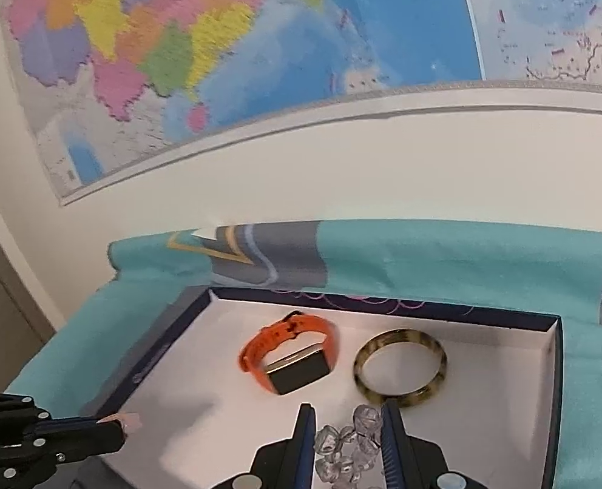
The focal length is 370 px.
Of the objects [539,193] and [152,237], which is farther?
[152,237]

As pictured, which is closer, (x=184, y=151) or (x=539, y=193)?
(x=539, y=193)

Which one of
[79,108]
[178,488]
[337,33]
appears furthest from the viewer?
[79,108]

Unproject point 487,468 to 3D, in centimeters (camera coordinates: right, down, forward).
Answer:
(9.4, 11.1, 14.6)

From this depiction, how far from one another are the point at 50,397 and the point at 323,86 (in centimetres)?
43.0

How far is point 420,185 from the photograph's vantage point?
291 mm

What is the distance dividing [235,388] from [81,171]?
0.52m

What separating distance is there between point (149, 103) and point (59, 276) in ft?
2.78

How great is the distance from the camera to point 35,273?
116.3 centimetres

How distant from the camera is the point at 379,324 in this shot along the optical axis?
0.836 ft

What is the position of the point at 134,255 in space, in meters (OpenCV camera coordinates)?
(-0.263, 0.006, 0.548)

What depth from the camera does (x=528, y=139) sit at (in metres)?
0.22

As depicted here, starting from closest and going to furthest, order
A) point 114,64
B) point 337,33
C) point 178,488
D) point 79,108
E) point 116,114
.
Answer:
point 178,488 → point 337,33 → point 114,64 → point 116,114 → point 79,108

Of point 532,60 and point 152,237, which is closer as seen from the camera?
point 532,60

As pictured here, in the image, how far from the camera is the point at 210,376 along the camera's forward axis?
0.916ft

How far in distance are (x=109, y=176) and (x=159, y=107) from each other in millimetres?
194

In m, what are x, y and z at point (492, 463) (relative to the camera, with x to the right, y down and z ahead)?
(0.098, 0.109, 0.147)

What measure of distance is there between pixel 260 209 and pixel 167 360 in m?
0.18

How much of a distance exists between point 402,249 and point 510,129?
0.13 metres

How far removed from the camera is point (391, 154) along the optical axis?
0.29m

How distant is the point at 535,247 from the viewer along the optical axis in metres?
0.24

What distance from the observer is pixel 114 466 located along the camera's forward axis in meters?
0.23

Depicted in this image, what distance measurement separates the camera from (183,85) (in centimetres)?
36.1
